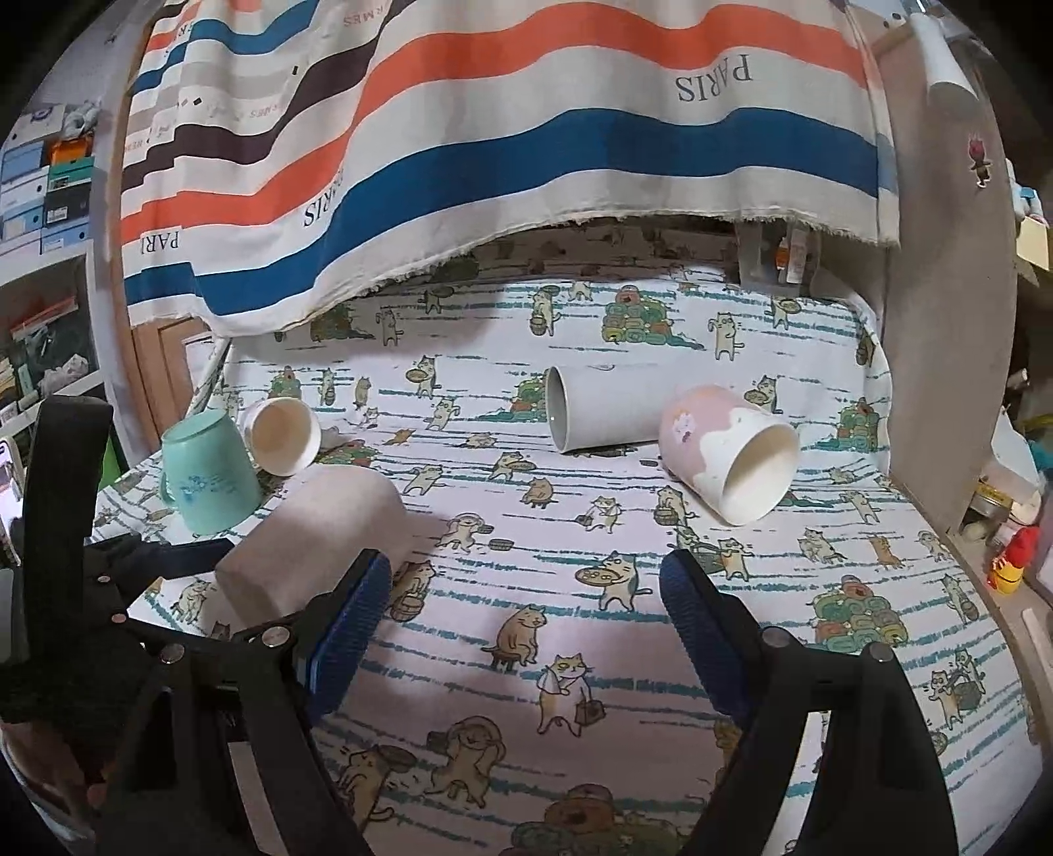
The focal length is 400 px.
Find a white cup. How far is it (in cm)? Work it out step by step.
Location: (593, 405)
Endpoints: (621, 365), (624, 443)
Size in pixels = sqrt((624 - 621)^2 + (443 - 365)^2) = 78 px
Actual size: about 7.2 cm
Distance = focal length * actual size / size in pixels = 400 * 7.2 / 78 = 36.9 cm
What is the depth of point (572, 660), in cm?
17.8
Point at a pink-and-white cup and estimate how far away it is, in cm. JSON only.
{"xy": [725, 447], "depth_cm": 24.3}
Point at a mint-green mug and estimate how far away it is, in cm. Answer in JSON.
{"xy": [210, 482], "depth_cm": 26.0}
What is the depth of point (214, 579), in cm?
21.7
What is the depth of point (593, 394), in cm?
34.2
